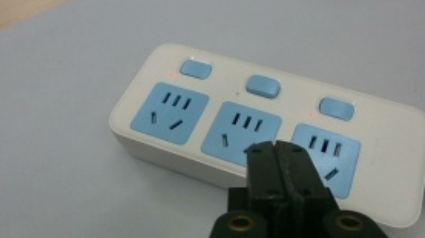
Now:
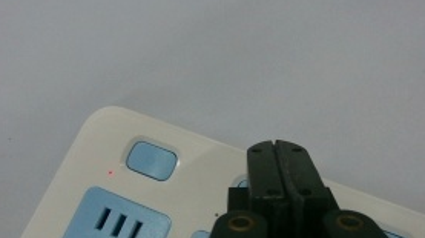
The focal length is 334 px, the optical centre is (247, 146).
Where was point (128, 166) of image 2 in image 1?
[181, 72]
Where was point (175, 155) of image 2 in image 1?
[211, 66]
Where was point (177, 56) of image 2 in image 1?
[205, 33]
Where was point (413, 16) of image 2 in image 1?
[360, 13]
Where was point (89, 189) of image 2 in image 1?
[157, 83]
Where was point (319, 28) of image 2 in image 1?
[299, 19]
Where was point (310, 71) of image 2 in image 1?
[294, 42]
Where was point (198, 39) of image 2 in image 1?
[219, 23]
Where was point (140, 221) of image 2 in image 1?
[189, 98]
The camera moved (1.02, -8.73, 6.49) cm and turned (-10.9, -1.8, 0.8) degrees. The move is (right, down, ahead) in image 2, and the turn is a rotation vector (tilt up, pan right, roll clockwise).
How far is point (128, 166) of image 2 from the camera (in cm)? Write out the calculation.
In image 1: (181, 72)
Lens distortion: small
Without the rotation = (181, 72) rotated by (10.9, 1.8, -0.8) degrees = (187, 3)
Shift in y = 3 - 166 = -163 px
Pixels from centre = 3 - 146 = -143 px
Depth = (focal length * move down - pixels from centre * move ahead) / shift = (334 * (-8.73) - (-143) * 6.49) / (-163) = (-2915.82 - (-928.07)) / (-163) = -1987.75 / (-163) = 12.2 cm
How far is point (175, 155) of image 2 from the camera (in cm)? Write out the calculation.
In image 1: (211, 66)
Lens distortion: small
Without the rotation = (211, 66) rotated by (10.9, 1.8, -0.8) degrees = (218, -4)
Shift in y = -4 - 155 = -159 px
Pixels from centre = -4 - 146 = -150 px
Depth = (focal length * move down - pixels from centre * move ahead) / shift = (334 * (-8.73) - (-150) * 6.49) / (-159) = (-2915.82 - (-973.5)) / (-159) = -1942.32 / (-159) = 12.2 cm
